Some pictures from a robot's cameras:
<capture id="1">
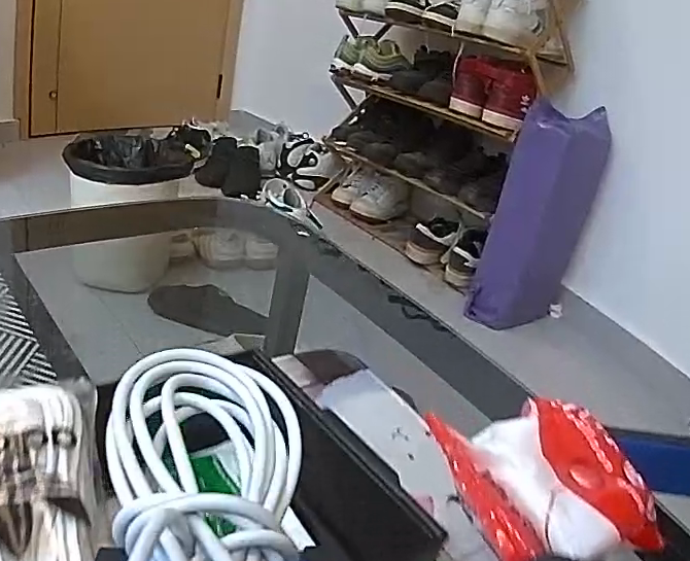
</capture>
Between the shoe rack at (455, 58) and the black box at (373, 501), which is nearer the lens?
The black box
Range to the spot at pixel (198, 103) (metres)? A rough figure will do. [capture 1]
2.6 metres
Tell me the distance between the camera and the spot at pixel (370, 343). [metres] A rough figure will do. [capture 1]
0.5 metres
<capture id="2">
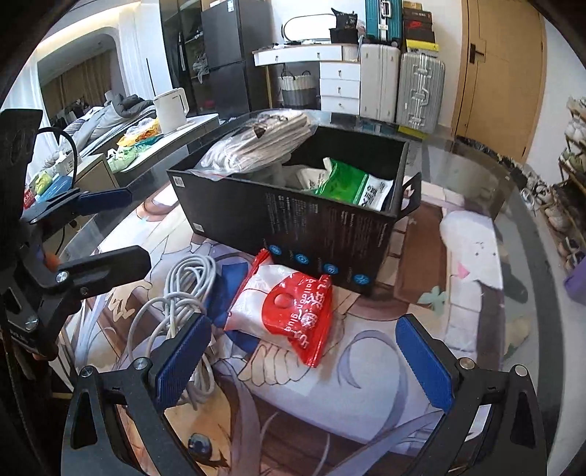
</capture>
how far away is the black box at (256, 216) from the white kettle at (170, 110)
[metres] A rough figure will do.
1.1 metres
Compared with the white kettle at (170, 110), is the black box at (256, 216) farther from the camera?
Nope
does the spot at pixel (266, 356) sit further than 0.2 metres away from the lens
Nope
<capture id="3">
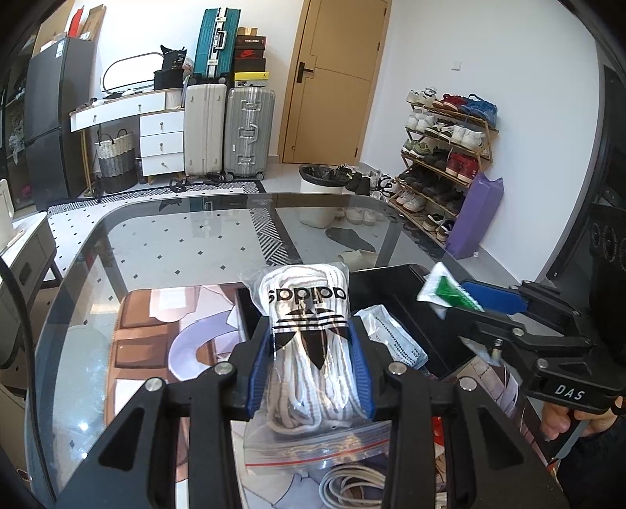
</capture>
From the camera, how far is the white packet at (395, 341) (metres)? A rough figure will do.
0.2 metres
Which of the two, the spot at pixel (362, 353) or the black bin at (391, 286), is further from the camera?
The black bin at (391, 286)
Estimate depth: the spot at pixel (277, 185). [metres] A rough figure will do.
1.8 metres
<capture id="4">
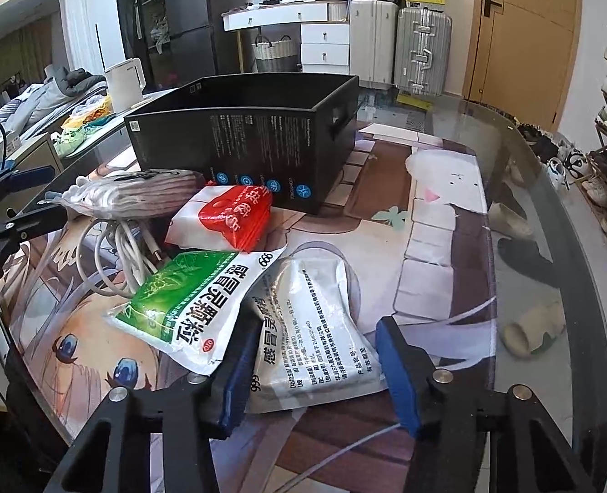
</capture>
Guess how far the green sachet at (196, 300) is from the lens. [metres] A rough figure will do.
0.1 metres
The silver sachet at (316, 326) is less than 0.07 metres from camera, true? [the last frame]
Nope
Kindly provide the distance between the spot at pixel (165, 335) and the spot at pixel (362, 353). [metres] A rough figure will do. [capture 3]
0.2 metres
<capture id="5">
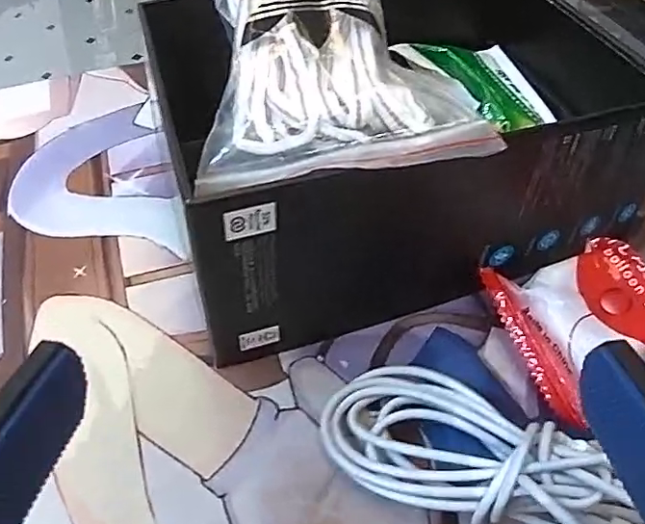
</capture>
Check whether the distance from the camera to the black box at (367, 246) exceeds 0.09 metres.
Yep
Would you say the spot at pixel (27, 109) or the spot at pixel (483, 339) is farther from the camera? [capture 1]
The spot at pixel (27, 109)
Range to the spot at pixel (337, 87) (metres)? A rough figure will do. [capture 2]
1.5 metres
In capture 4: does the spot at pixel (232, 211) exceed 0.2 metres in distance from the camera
Nope
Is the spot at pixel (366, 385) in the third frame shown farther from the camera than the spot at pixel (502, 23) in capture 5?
Nope
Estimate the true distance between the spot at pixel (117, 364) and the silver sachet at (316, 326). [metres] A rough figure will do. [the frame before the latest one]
0.1 metres
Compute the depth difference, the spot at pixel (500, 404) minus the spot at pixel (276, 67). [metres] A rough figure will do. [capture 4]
-1.7 metres
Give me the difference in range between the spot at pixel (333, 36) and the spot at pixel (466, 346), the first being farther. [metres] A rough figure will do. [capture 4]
1.4 metres
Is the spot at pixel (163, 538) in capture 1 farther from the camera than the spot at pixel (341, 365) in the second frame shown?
Nope
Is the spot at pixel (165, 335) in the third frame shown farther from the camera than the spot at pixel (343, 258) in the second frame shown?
Yep
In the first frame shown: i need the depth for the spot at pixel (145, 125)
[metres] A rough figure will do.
2.5 metres
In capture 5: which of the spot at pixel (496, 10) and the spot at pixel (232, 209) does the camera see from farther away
The spot at pixel (496, 10)
